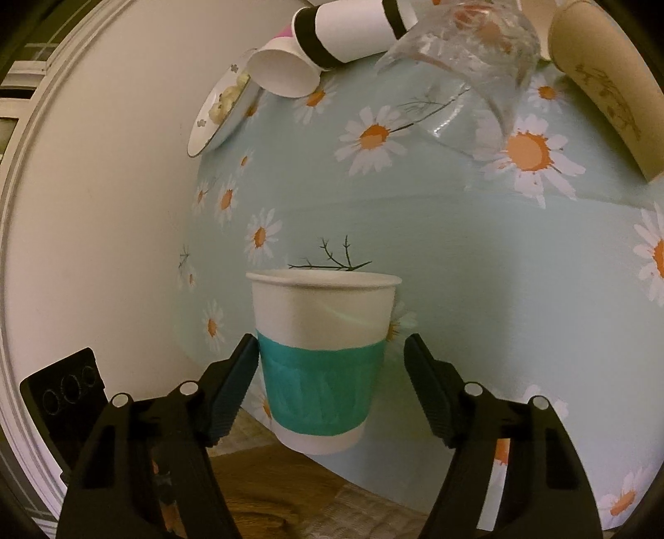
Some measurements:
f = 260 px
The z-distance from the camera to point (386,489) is 4.8 inches.
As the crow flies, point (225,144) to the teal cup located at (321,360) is 14.2 inches.
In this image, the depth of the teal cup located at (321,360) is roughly 3.7 inches.
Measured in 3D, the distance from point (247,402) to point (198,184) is 13.8 inches.
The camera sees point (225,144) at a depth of 12.8 inches.
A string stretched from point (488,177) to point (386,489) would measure 8.0 inches.
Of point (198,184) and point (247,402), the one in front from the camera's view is point (247,402).
